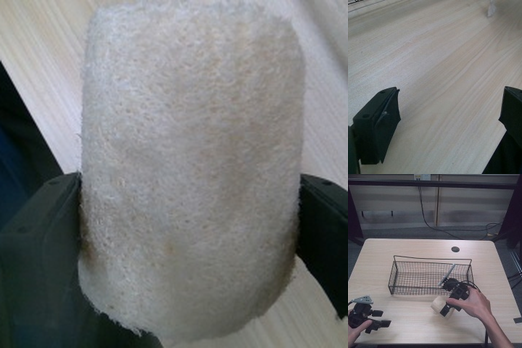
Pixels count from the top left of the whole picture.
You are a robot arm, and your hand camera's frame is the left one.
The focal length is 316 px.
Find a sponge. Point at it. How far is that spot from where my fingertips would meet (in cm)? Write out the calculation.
Where the fingertips would meet: at (182, 192), depth ≈ 11.2 cm
Sponge: at (192, 167), depth ≈ 6.9 cm
Forward = object depth - fingertip depth = 6.9 - 11.2 = -4.3 cm
Right of the fingertips ≈ -0.1 cm
Down from the fingertips ≈ -0.8 cm
Total distance = sqrt(forward^2 + right^2 + down^2) = sqrt((-4.3)^2 + (-0.1)^2 + (-0.8)^2) = 4.4 cm
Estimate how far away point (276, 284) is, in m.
0.08
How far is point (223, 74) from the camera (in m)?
0.07
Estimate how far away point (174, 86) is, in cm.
6.5
